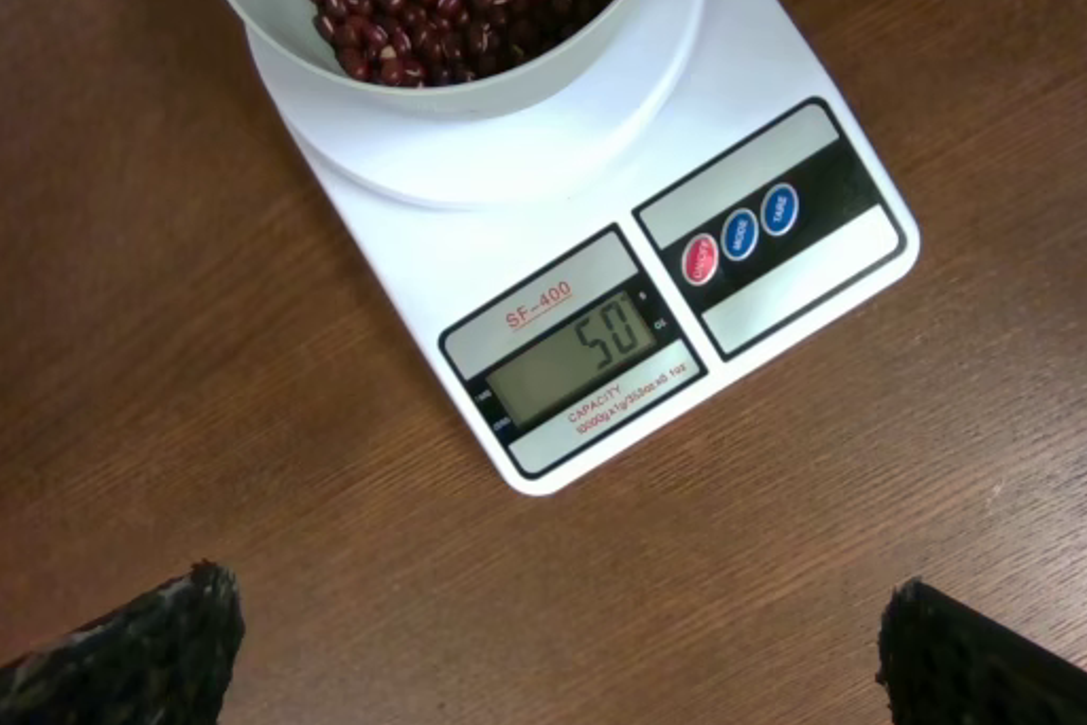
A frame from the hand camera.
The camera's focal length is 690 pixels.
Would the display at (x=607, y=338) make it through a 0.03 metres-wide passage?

Yep

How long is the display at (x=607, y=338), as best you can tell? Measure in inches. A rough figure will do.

Roughly 2 inches at its longest.

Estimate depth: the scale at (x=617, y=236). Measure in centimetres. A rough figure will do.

Close to 21 centimetres.

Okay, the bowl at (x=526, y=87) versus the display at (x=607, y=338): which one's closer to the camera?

the bowl

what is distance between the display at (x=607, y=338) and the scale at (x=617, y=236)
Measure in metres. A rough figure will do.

I'd say 0.03 metres.

